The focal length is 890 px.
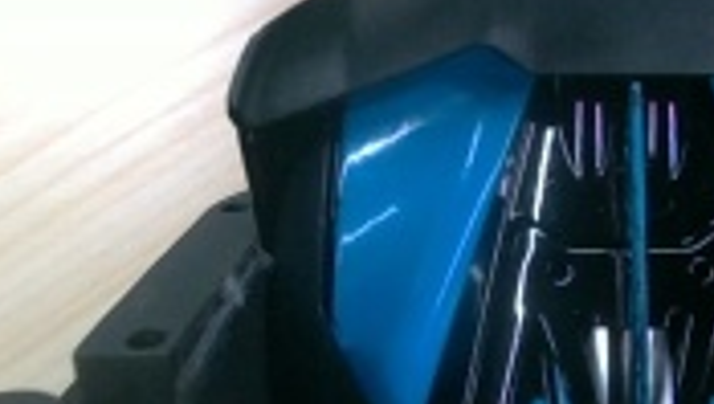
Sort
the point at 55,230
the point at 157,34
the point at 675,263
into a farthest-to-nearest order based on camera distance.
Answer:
1. the point at 157,34
2. the point at 55,230
3. the point at 675,263

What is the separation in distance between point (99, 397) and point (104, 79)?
21.0 centimetres

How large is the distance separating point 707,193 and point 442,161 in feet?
0.075

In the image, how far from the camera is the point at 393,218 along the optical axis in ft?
0.253

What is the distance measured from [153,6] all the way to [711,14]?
0.237 m

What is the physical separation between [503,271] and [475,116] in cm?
1.3

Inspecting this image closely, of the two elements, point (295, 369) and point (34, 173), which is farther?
point (34, 173)

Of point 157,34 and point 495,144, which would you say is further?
point 157,34

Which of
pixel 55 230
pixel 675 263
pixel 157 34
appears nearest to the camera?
pixel 675 263

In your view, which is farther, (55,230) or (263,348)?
(55,230)

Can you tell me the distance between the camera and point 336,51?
0.076 metres

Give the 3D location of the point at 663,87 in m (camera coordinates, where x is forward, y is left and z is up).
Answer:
(0.072, -0.026, 0.010)

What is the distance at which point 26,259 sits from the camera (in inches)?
9.15

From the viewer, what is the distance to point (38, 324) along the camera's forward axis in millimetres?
221

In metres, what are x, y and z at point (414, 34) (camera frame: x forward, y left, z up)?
(0.074, -0.005, 0.014)

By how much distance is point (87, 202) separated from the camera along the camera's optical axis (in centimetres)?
24.1

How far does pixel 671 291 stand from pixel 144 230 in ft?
0.592

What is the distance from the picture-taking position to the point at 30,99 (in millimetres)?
264

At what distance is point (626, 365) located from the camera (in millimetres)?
71

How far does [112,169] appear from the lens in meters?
0.247

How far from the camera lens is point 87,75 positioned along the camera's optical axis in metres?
0.268

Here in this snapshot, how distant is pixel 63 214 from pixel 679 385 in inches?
7.75

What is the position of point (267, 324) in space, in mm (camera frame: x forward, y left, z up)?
(82, 8, -11)
